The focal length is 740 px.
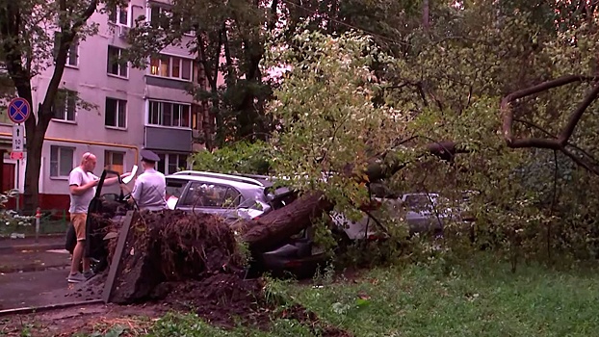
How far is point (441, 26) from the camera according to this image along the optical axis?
68.4 ft

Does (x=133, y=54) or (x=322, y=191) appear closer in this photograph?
(x=322, y=191)

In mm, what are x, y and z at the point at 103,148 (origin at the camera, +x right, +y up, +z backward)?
(-9691, 976, -36625)

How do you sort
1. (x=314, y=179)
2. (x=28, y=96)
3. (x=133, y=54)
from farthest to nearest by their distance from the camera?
(x=133, y=54)
(x=28, y=96)
(x=314, y=179)

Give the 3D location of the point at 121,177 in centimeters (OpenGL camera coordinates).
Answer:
(-233, -12, -973)

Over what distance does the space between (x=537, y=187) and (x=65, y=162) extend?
27061 millimetres

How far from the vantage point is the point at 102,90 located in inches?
1438

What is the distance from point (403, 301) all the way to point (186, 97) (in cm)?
3337

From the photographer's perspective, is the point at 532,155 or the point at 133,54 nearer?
the point at 532,155

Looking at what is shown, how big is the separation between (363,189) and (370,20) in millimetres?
16616

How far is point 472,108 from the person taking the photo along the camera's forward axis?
11.7m

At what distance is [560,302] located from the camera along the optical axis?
8.55 metres

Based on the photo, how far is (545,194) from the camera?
1245cm

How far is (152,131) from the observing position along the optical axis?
127ft

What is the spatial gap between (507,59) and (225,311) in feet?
28.5

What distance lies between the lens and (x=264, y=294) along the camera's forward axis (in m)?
7.68

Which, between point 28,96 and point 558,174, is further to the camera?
point 28,96

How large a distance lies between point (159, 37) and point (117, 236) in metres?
21.6

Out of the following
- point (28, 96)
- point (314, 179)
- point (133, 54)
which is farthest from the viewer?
point (133, 54)

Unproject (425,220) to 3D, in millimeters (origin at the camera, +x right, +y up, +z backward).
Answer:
(2109, -881, -12430)

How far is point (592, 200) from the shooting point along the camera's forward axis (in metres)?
12.2

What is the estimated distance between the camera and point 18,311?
22.9 ft

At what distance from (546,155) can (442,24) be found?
9.29m
